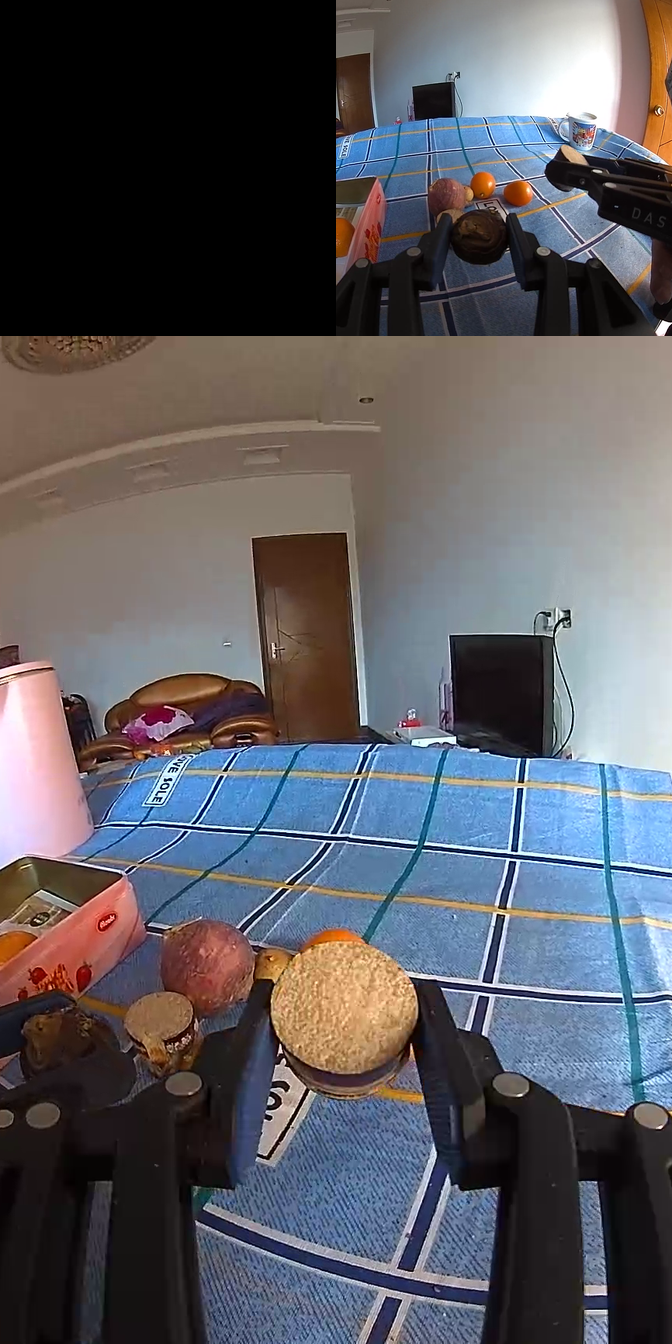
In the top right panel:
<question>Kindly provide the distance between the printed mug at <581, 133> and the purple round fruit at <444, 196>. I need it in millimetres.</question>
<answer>416mm.</answer>
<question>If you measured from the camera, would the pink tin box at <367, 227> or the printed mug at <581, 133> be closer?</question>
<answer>The pink tin box.</answer>
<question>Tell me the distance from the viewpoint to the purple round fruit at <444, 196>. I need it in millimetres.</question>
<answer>176mm.</answer>
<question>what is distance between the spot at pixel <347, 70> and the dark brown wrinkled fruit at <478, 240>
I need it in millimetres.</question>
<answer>4615mm.</answer>
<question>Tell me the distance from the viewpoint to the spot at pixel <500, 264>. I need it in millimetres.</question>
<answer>149mm.</answer>
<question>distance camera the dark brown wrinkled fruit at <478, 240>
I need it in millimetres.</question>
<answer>96mm.</answer>
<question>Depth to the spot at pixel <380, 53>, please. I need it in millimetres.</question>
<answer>2444mm.</answer>
